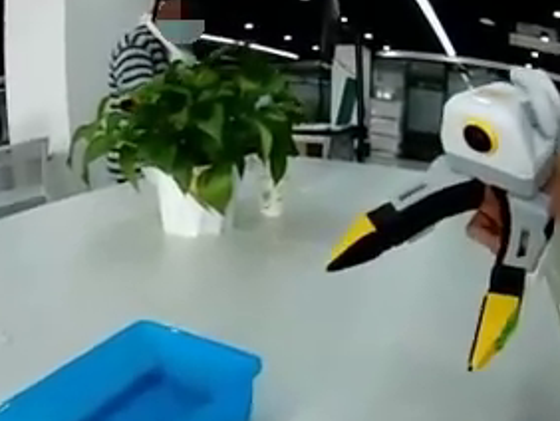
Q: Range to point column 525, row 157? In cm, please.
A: approx. 23.7 cm
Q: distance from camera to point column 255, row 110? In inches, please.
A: approx. 25.9 in
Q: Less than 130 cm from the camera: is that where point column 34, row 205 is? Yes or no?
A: no
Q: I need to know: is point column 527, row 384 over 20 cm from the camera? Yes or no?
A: yes
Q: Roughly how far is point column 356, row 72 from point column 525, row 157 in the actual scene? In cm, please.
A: approx. 186.5 cm
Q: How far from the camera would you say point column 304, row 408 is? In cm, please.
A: approx. 30.7 cm
